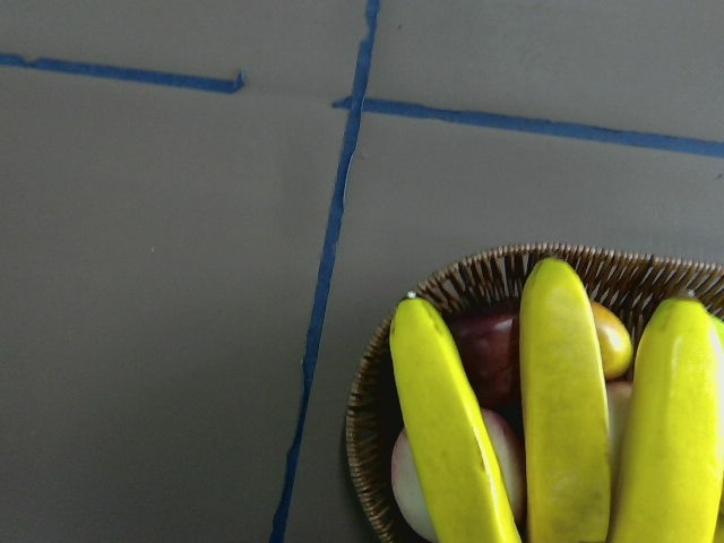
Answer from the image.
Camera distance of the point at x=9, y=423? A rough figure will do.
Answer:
Roughly 407 mm
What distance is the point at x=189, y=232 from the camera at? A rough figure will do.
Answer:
Roughly 388 mm
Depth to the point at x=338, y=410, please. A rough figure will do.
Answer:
Roughly 370 mm
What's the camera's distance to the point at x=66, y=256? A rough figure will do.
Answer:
Roughly 402 mm
